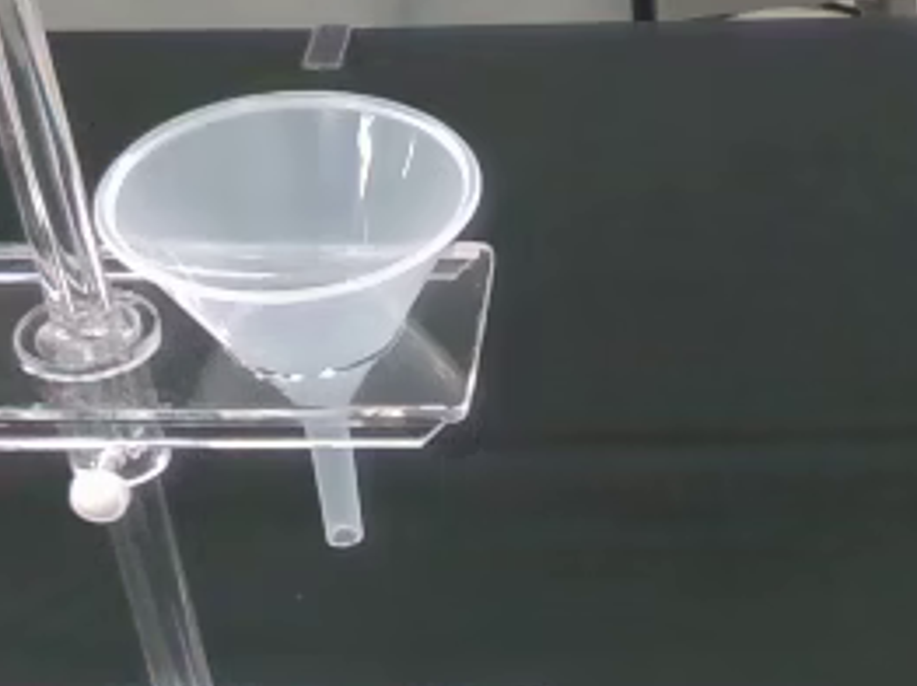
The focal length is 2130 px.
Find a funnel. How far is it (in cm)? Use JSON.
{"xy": [288, 218], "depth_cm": 54.0}
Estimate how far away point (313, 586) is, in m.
0.735
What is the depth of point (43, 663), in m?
0.706
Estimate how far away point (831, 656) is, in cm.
70.9
